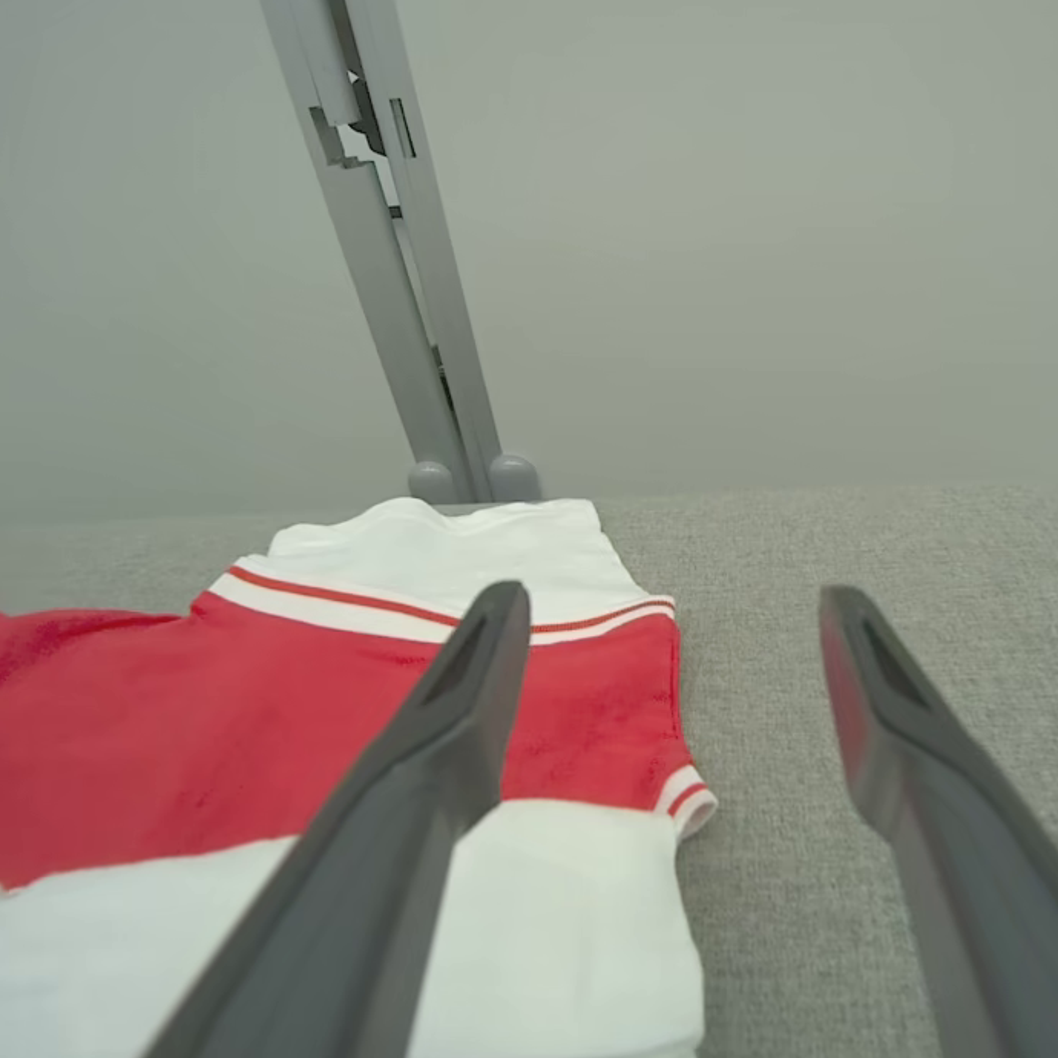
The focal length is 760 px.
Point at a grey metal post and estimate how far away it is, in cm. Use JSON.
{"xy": [387, 224], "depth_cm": 53.6}
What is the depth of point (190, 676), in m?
0.227
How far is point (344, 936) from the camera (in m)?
0.063
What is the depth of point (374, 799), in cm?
7.3
